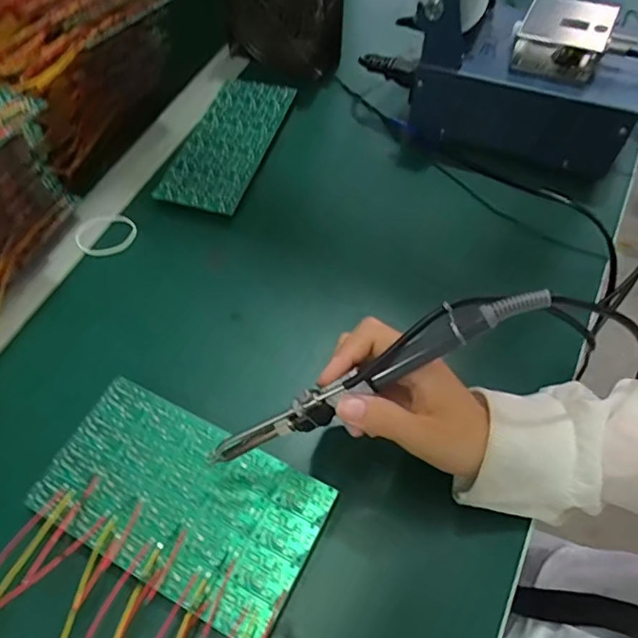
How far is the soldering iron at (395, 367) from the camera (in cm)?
29.4
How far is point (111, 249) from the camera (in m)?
0.475
